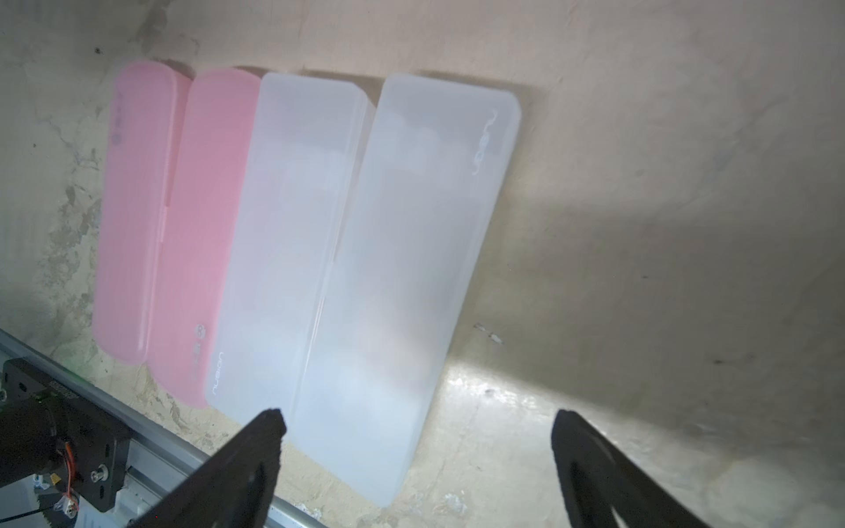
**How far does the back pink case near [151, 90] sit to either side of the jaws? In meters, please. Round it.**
0.20 m to the left

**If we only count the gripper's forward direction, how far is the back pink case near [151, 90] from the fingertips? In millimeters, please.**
~188 mm

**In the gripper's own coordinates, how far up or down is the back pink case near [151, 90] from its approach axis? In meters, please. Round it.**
0.10 m up

